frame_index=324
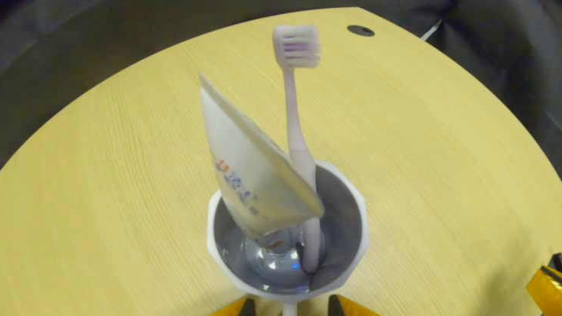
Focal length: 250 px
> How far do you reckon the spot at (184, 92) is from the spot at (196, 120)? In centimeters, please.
7.7
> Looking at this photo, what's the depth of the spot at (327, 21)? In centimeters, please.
47.2
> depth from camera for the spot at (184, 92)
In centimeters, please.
34.8
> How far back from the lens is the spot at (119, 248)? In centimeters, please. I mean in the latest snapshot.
22.2
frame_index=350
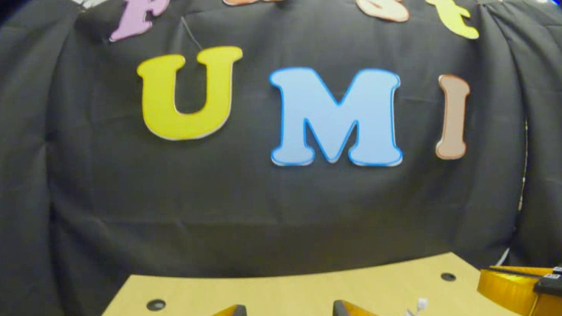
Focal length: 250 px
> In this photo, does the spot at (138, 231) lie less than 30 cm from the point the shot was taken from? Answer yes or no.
No
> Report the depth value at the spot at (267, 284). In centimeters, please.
69.0
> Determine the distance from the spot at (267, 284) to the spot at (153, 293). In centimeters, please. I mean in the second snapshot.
39.0
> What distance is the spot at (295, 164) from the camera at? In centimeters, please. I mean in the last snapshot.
71.4
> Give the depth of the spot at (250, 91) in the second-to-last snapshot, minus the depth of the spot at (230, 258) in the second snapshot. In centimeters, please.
-36.9
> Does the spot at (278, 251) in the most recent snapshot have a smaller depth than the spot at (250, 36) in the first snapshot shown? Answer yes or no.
No
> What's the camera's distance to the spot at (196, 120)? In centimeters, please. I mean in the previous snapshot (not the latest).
31.4
